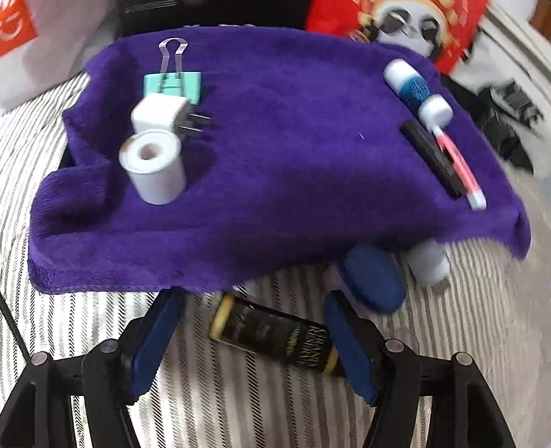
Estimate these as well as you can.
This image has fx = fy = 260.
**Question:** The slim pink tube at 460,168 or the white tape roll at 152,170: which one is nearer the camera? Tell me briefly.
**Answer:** Should be the white tape roll.

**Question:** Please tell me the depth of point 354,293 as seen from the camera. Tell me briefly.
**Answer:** Depth: 0.101 metres.

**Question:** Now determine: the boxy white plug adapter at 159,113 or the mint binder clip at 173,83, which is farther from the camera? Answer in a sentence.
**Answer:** The mint binder clip, it's more distant.

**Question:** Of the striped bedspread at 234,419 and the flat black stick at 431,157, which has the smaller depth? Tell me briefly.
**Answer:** The striped bedspread, by the look of it.

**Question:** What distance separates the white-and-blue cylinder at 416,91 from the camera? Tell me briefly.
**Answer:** Roughly 0.198 metres from the viewpoint.

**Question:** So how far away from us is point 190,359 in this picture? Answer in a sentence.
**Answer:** The camera is 0.105 metres from point 190,359.

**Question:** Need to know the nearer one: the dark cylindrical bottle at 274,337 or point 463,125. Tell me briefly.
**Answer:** Should be the dark cylindrical bottle at 274,337.

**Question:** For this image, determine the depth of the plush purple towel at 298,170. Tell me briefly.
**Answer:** 0.157 metres or so.

